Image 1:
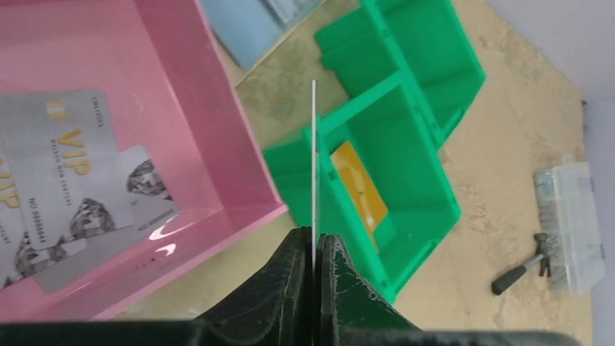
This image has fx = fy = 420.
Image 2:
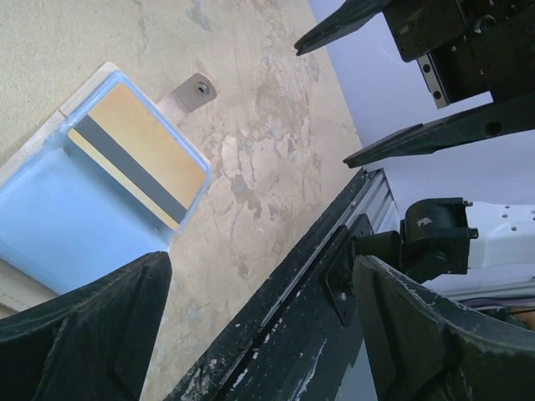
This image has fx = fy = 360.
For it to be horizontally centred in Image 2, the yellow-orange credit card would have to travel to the right.
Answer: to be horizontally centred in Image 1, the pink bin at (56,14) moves right.
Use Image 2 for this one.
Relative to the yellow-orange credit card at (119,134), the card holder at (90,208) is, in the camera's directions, 0.7 cm left, 4.4 cm down and 2.0 cm back.
